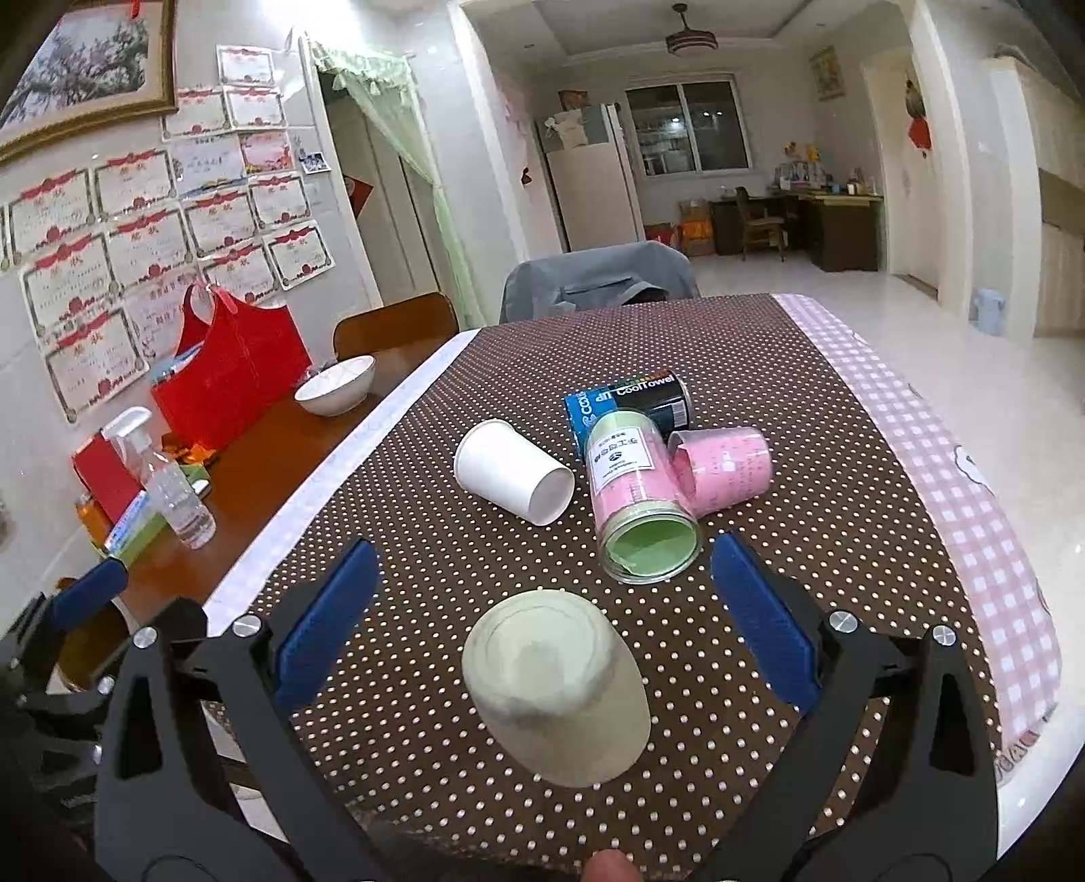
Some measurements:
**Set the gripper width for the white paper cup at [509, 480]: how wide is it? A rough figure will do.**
0.06 metres

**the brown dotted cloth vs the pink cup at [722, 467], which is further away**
The brown dotted cloth

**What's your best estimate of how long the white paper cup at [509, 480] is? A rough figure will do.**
0.11 metres

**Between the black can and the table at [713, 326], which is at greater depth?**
The table

